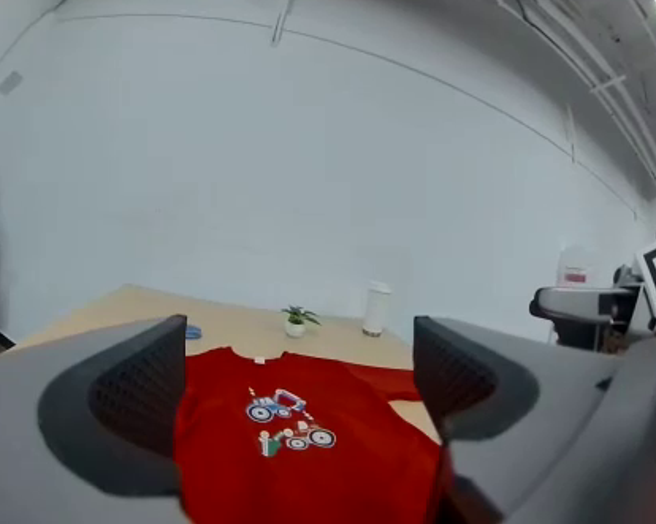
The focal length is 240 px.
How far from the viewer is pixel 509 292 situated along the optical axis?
135.0cm

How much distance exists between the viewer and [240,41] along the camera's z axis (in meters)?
0.822

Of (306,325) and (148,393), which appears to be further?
(306,325)

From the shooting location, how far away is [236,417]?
1.082ft

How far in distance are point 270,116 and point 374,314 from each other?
93.7 centimetres

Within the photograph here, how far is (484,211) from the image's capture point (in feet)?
4.085

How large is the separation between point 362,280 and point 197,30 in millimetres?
1538

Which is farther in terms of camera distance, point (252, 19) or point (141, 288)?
point (252, 19)

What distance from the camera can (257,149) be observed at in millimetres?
919

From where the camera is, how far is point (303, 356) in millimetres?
569

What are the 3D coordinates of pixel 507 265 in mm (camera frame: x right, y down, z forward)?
(1099, 65, 1327)

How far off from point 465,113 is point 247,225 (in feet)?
4.609

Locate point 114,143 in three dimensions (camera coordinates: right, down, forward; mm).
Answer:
(-976, -494, 751)

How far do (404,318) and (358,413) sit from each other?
82.2cm

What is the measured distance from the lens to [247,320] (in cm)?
75.7

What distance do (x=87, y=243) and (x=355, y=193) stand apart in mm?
1255

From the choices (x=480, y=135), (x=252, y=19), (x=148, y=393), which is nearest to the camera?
(x=148, y=393)

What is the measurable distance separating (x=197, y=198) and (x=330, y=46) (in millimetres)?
1051

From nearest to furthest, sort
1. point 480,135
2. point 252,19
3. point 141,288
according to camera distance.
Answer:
point 141,288 → point 252,19 → point 480,135

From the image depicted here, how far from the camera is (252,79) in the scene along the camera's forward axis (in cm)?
86.9

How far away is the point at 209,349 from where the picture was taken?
50.9 centimetres

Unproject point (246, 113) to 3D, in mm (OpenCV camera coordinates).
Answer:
(-362, -656, 885)

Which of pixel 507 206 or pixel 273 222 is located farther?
pixel 507 206
